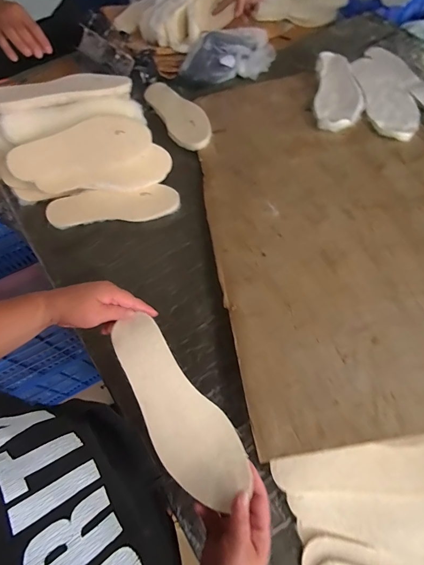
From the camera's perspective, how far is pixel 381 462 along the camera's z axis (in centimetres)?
46.6

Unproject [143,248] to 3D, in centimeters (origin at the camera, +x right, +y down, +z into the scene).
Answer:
(-14.3, -7.2, 67.8)

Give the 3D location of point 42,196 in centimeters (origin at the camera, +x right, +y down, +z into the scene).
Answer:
(-37.5, -19.0, 71.4)

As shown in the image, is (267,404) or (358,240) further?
(358,240)

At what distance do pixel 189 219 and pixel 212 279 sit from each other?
151 millimetres

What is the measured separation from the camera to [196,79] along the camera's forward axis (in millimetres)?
896

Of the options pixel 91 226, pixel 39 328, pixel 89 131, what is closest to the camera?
pixel 39 328

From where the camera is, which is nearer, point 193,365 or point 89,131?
point 193,365

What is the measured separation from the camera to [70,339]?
942mm

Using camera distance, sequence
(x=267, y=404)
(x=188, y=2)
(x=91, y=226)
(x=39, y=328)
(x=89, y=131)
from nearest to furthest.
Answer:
(x=39, y=328) → (x=267, y=404) → (x=89, y=131) → (x=91, y=226) → (x=188, y=2)

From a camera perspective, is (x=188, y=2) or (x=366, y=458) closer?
(x=366, y=458)

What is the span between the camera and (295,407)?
0.483 metres

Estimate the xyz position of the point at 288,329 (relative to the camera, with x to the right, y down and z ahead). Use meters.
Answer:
(0.123, 0.074, 0.540)

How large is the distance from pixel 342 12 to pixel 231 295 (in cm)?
105.4

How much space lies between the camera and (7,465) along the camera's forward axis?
226 mm

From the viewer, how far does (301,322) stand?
0.541m

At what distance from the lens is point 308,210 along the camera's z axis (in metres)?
0.643

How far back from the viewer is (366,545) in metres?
0.452

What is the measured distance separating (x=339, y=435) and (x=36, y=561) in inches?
14.78

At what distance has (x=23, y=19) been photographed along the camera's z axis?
0.622 metres

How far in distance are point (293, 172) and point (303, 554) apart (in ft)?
2.099

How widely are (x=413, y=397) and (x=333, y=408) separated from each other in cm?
10.8

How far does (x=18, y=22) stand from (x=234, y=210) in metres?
0.560
